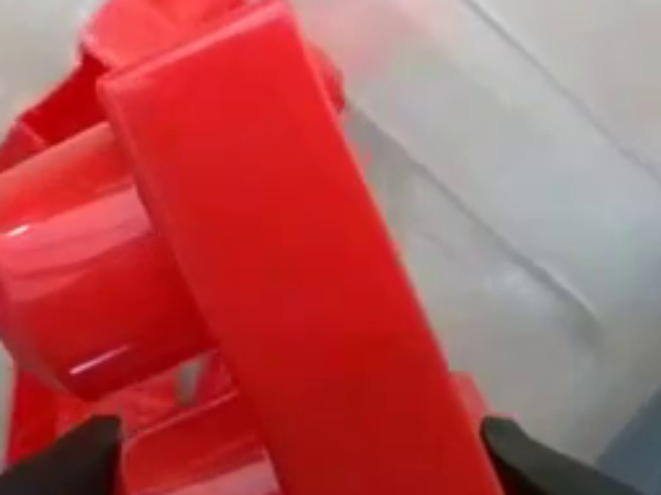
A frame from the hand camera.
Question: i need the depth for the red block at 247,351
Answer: 7.8 cm

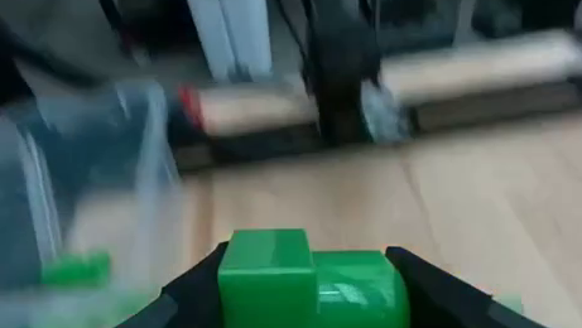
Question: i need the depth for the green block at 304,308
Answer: 7.2 cm

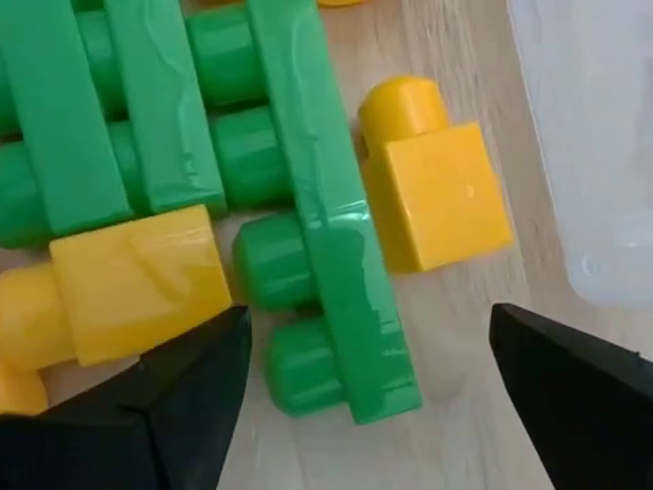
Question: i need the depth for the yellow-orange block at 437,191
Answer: 12.6 cm

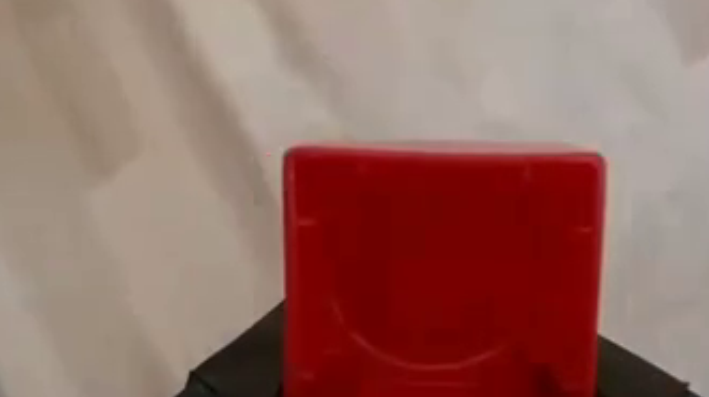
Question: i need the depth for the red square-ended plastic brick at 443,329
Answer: 7.4 cm

